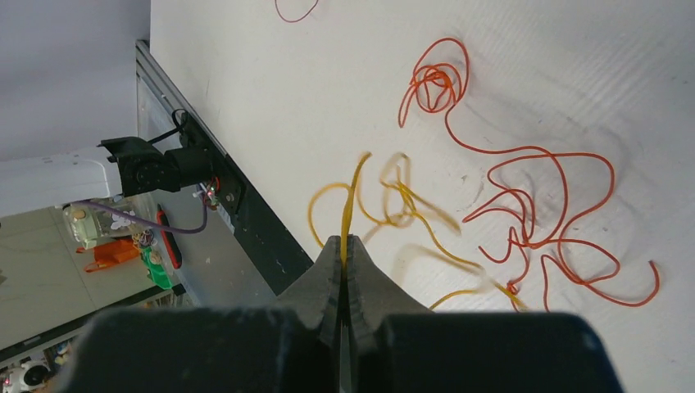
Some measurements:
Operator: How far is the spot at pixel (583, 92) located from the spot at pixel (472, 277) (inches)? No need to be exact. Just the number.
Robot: 7
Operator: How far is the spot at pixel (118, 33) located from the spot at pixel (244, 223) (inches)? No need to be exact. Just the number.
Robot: 18
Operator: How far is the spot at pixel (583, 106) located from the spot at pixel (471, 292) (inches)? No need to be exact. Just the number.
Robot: 7
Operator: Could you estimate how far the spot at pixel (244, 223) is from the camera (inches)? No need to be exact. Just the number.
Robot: 22
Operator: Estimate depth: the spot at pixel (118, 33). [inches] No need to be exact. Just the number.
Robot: 26
